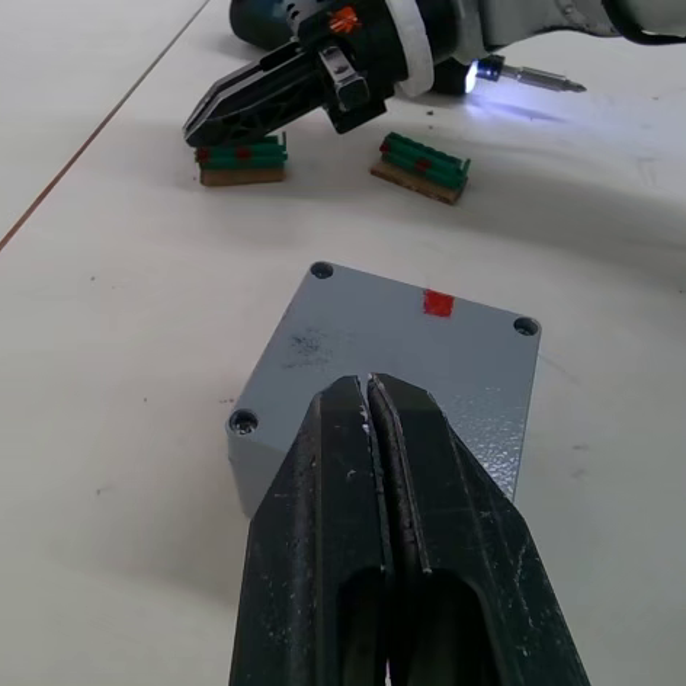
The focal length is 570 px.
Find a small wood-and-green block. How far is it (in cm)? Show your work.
Location: (414, 166)
Opposite edges: (381, 153), (464, 184)
Apparent size = sqrt((464 - 381)**2 + (184 - 153)**2) = 89 px
Real size ~ 4.7 cm
Distance = focal length * real size / apparent size = 570 * 4.7 / 89 = 30.1 cm
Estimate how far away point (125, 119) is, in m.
0.347
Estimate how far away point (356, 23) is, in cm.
25.2
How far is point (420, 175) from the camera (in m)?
0.299
